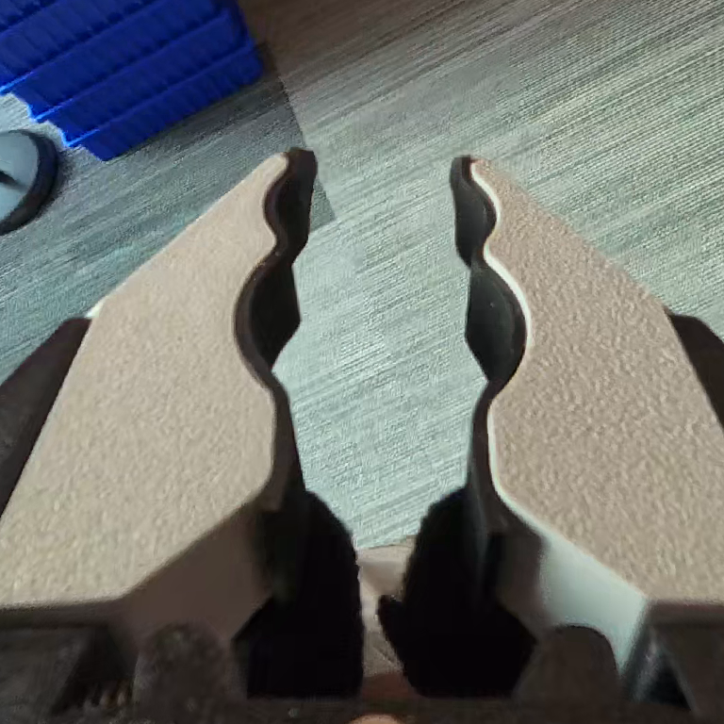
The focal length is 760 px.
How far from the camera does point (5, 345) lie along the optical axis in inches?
59.46

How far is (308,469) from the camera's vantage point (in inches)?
48.75

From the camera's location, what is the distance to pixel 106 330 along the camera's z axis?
94 millimetres

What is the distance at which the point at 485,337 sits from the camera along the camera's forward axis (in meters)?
0.108

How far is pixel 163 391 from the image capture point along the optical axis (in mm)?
86
